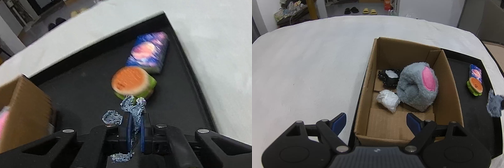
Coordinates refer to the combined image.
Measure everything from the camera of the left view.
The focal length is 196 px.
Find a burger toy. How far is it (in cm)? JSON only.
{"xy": [133, 83], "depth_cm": 23.3}
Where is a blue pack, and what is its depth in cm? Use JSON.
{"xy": [150, 51], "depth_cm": 26.7}
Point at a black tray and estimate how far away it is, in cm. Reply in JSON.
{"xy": [85, 80], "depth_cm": 32.2}
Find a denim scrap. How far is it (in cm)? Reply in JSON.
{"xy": [135, 115], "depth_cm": 13.6}
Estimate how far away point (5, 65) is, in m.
0.663
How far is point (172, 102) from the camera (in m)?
0.223
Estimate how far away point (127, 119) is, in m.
0.121
